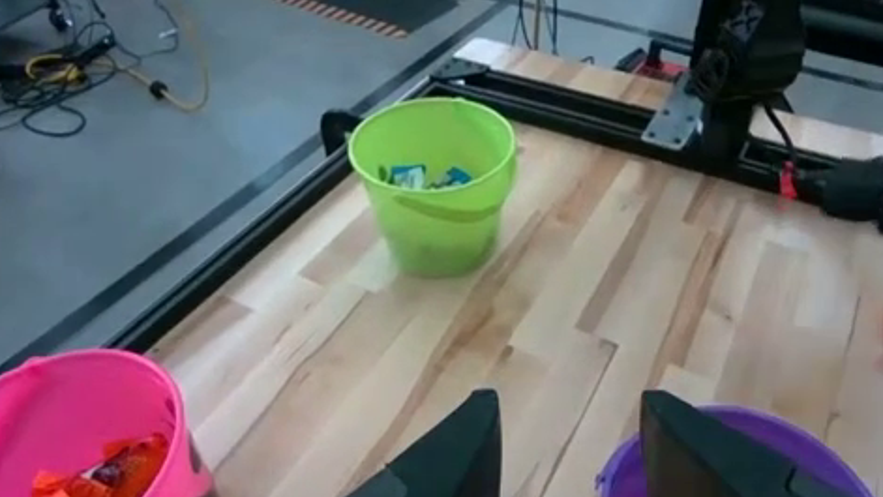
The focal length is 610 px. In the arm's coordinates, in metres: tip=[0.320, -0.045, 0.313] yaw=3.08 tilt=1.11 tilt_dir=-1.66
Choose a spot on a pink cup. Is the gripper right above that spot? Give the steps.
Pink cup: at (85, 398)
Where the gripper would land: below the picture
Error right in the picture ≈ -0.274 m
Error up in the picture ≈ 0.161 m
Picture right, in the arm's axes = (cos(yaw), sin(yaw)) = (cos(3.08), sin(3.08)) = (-0.998, 0.062)
Picture up, in the arm's axes = (-sin(yaw), cos(yaw)) = (-0.062, -0.998)
Move = error right · picture right + error up · picture up = -0.274 · (-0.998, 0.062) + 0.161 · (-0.062, -0.998) = (0.263, -0.178) m
Target = tip + move = (0.320, -0.045) + (0.263, -0.178) = (0.583, -0.223) m
Distance to move = √(0.263² + (-0.178)²) = 0.318 m
Lined up (within 0.02 m)? 0.318 ≥ 0.02, so no
